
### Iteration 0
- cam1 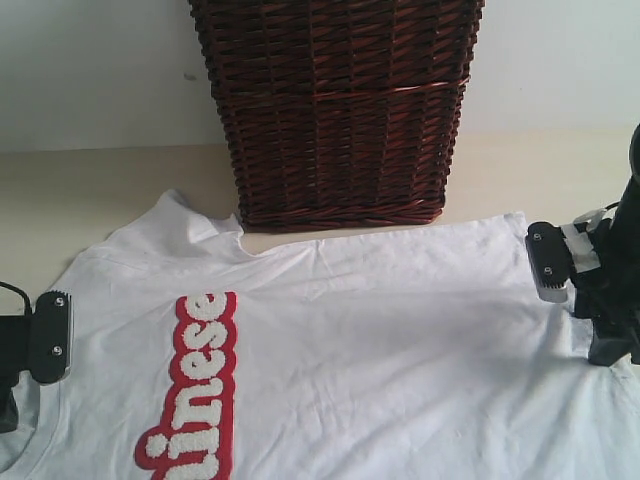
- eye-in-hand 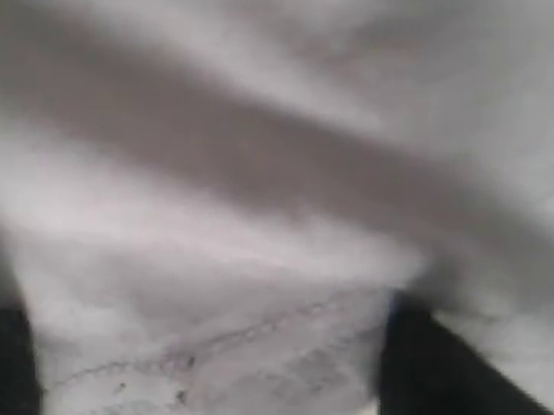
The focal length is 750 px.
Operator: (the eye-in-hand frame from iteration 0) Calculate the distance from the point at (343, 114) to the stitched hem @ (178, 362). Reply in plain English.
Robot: The point at (343, 114) and the stitched hem @ (178, 362) are 5.1 cm apart.
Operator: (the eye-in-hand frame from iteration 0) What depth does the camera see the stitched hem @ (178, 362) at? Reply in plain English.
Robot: The range from the camera to the stitched hem @ (178, 362) is 12.4 cm.

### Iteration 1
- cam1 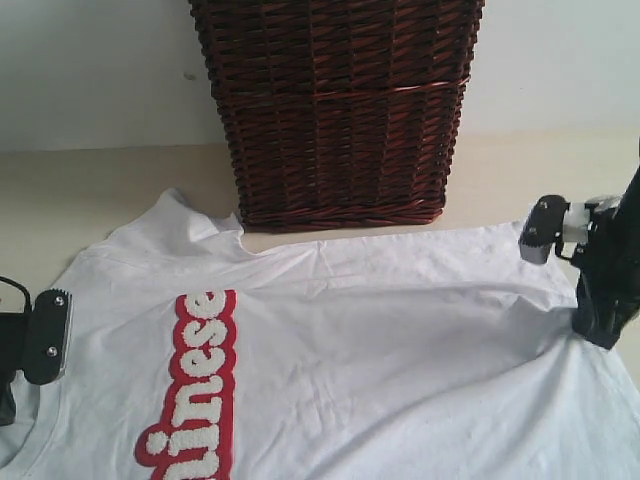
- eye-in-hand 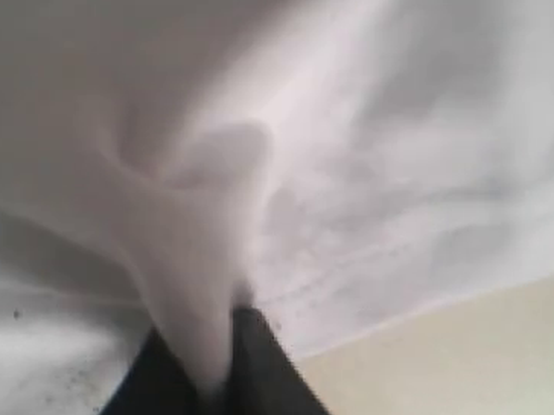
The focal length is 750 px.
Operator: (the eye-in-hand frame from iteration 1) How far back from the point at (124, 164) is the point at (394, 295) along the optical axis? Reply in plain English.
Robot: From the camera, the point at (394, 295) is more distant than the point at (124, 164) by 2.5 cm.
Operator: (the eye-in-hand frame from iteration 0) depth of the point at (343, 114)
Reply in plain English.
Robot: The distance from the camera to the point at (343, 114) is 10.1 cm.
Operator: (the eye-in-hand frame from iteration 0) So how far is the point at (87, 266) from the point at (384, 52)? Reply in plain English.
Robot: As the crow flies, the point at (87, 266) to the point at (384, 52) is 5.2 cm.
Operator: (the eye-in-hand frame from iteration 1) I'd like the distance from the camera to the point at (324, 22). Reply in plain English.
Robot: The camera is separated from the point at (324, 22) by 12.5 cm.
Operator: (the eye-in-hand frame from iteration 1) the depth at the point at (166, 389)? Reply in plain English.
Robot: The point at (166, 389) is at a depth of 9.1 cm.
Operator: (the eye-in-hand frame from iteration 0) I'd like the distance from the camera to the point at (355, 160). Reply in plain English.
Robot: The depth of the point at (355, 160) is 10.5 cm.
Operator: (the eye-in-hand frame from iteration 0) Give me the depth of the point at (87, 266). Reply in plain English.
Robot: Along the camera's viewing axis, the point at (87, 266) is 11.0 cm out.
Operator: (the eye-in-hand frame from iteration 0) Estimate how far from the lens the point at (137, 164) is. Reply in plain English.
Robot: By my estimate, the point at (137, 164) is 10.0 cm from the camera.
